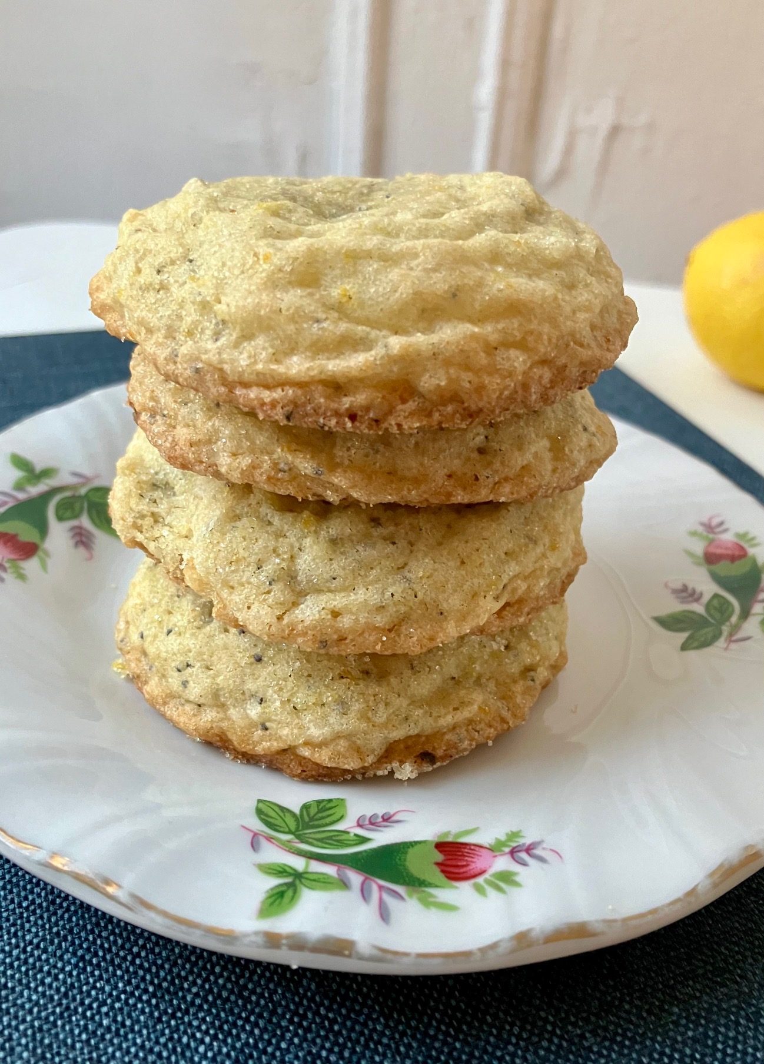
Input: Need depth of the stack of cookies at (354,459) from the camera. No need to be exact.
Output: Approximately 20cm
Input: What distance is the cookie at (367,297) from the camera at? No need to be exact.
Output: Approximately 19cm
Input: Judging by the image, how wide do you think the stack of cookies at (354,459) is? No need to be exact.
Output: Approximately 6cm
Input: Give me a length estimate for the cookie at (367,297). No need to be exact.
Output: Approximately 7cm
